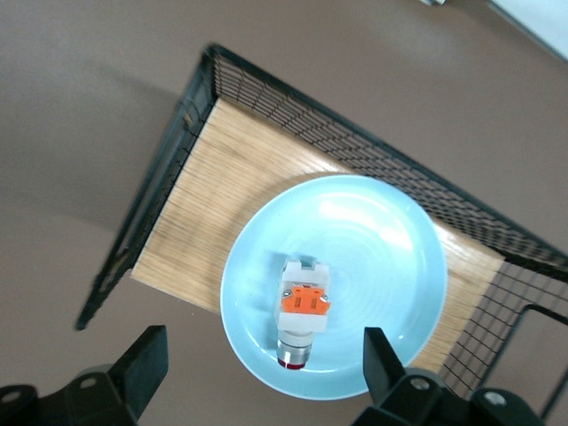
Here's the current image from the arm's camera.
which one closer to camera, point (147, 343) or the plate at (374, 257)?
point (147, 343)

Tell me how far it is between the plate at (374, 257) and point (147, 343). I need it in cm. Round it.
20 centimetres

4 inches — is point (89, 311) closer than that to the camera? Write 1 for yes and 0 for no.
0

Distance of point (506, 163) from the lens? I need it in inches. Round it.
19 inches

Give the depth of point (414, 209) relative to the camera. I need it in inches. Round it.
10 inches

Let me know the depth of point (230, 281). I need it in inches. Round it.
10 inches

